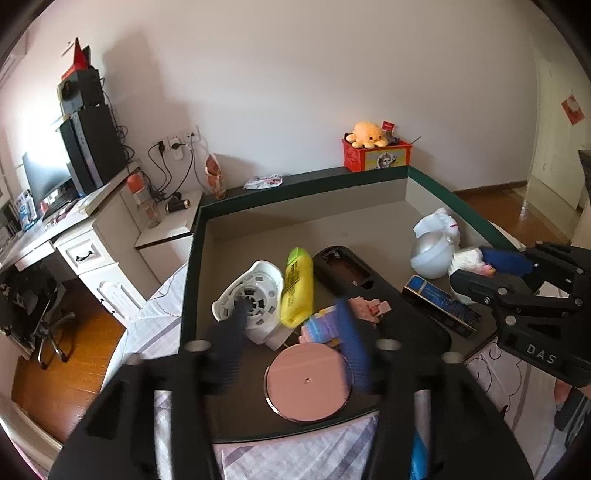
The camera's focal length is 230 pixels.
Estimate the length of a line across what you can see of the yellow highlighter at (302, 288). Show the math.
Real size ≈ 2.1 cm
Edge pixels: (284, 288), (313, 288)
Size in pixels = 313 - 284 = 29 px
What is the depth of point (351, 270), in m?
0.199
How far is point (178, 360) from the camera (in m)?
0.066
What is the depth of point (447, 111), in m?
1.067
